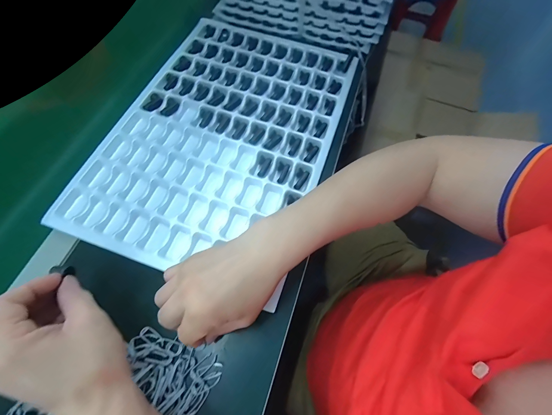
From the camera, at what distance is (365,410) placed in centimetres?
26.9

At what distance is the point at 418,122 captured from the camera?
45.75 inches

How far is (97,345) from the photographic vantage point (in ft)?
0.72

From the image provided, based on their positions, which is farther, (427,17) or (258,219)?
(427,17)

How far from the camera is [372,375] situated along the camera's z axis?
0.29 m

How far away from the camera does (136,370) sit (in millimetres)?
283

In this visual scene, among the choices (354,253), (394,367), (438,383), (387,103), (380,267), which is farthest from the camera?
(387,103)

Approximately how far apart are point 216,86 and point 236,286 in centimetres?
36.2

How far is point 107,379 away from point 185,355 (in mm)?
97

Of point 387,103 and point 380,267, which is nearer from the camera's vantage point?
point 380,267

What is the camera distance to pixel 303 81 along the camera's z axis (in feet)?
1.56

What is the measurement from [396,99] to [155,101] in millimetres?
1032

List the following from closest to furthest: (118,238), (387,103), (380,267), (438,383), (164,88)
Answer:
1. (438,383)
2. (118,238)
3. (164,88)
4. (380,267)
5. (387,103)

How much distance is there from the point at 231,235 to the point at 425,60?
127.8 cm

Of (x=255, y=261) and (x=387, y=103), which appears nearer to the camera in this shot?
(x=255, y=261)

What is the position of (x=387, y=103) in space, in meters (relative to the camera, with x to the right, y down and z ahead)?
(0.479, -0.450, 1.129)

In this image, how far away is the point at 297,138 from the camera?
41.9cm

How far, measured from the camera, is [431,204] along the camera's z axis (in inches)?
12.70

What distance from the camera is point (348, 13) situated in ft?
1.53

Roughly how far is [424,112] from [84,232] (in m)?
1.27

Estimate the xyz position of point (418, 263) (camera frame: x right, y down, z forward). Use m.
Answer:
(0.264, 0.104, 0.483)

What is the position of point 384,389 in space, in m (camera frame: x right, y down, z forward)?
(0.107, 0.179, 0.258)

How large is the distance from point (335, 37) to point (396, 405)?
1.876 ft
